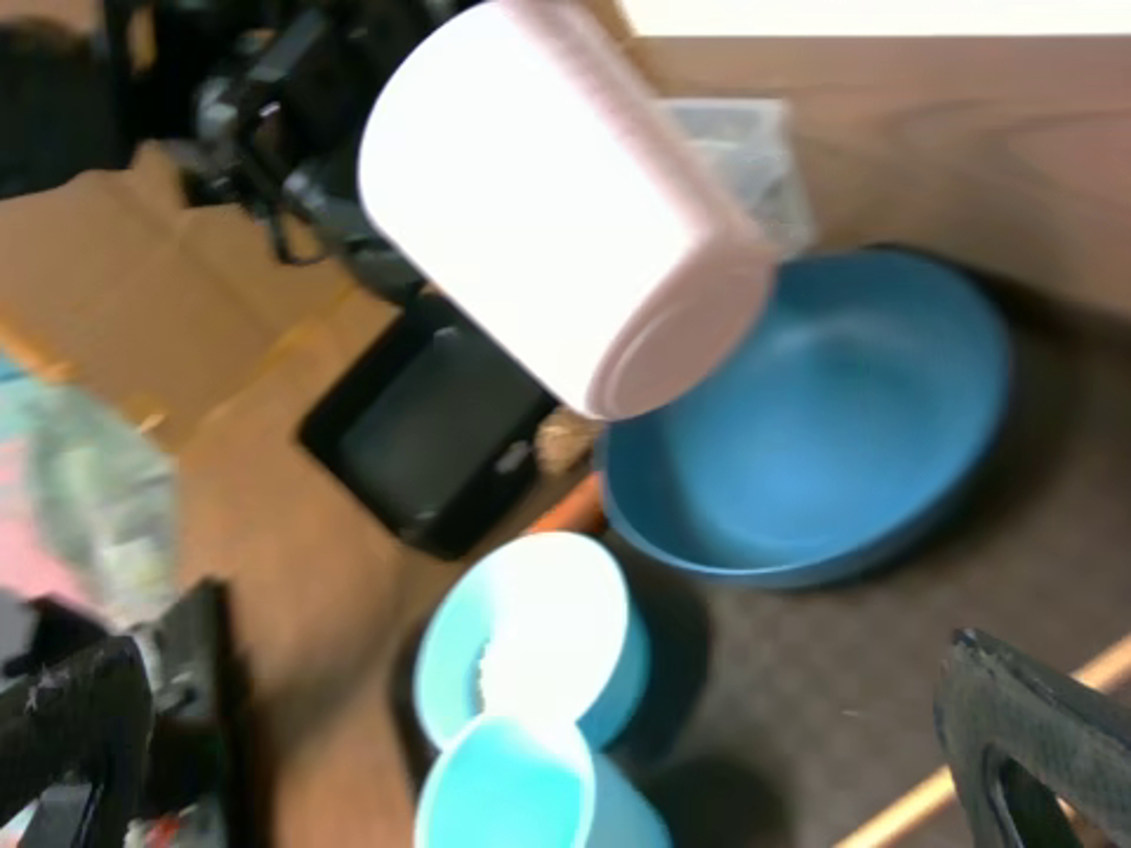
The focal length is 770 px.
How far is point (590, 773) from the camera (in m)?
0.281
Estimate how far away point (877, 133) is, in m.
0.550
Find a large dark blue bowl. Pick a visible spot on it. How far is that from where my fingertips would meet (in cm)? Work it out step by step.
Where the fingertips would meet: at (547, 701), depth ≈ 9.5 cm
Large dark blue bowl: at (778, 479), depth ≈ 40.4 cm
Ahead = object depth - fingertip depth = 40.4 - 9.5 = 30.9 cm
Right of the fingertips ≈ 12.1 cm
Down from the fingertips ≈ -0.4 cm
Straight-line distance = √(ahead² + right² + down²) = √(30.9² + 12.1² + (-0.4)²) = 33.2 cm
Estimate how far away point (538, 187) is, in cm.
16.6
